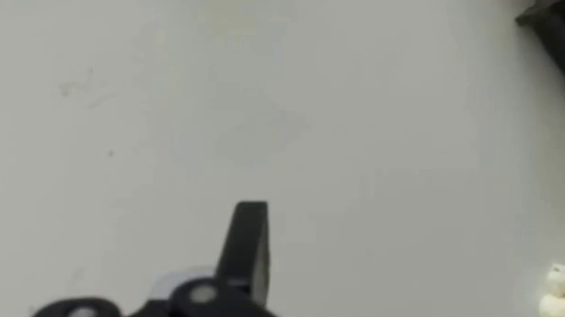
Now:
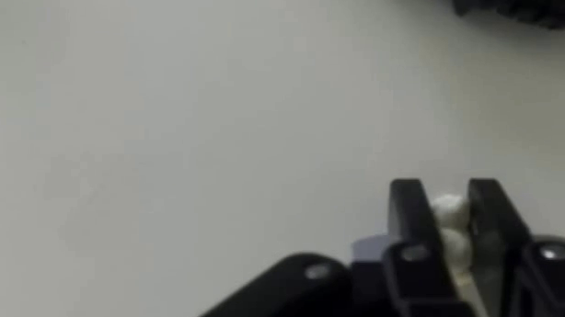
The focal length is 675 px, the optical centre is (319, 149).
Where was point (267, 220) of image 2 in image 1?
[363, 196]
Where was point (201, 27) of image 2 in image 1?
[373, 30]
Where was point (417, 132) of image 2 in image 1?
[500, 176]
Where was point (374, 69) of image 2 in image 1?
[489, 115]
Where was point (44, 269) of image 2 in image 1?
[185, 165]
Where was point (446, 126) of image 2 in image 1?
[524, 180]
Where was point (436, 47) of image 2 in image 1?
[542, 118]
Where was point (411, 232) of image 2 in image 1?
on the gripper
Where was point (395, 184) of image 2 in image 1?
moved
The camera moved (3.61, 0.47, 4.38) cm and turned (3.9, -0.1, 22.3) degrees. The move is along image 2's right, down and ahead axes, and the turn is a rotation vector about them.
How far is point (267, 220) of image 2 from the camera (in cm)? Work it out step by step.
Match in image 1: (363, 196)
Lens distortion: small
Without the rotation = (363, 196) rotated by (-3.9, 0.1, -22.3) degrees = (388, 221)
Shift in x = 388 − 267 = 121 px
Pixels from centre = 388 − 319 = 69 px
Depth = (focal length × move right − pixels from centre × move ahead) ÷ shift = (675 × 3.61 − 69 × 4.38) ÷ 121 = (2436.75 − 302.22) ÷ 121 = 2134.53 ÷ 121 = 17.6 cm
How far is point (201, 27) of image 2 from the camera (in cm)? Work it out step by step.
Match in image 1: (373, 30)
Lens distortion: small
Without the rotation = (373, 30) rotated by (-3.9, 0.1, -22.3) degrees = (334, 64)
Shift in x = 334 − 201 = 133 px
Pixels from centre = 334 − 319 = 15 px
Depth = (focal length × move right − pixels from centre × move ahead) ÷ shift = (675 × 3.61 − 15 × 4.38) ÷ 133 = (2436.75 − 65.7) ÷ 133 = 2371.05 ÷ 133 = 17.8 cm
